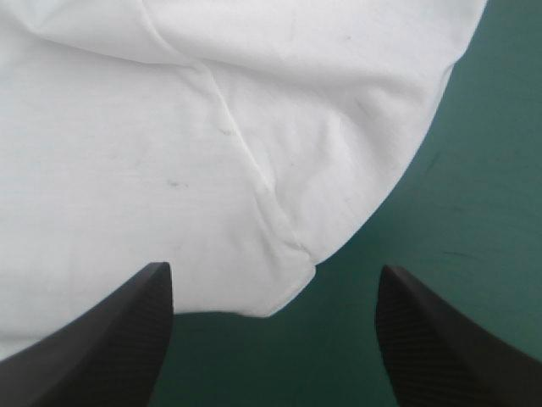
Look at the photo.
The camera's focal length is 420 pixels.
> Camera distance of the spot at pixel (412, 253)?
20.1 centimetres
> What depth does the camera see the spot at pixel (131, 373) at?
9.3 centimetres
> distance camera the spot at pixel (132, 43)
18.9 centimetres
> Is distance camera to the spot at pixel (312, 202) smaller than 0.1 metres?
no
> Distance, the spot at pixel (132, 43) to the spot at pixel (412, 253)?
16.2 centimetres
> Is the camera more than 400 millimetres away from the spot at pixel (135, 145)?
no
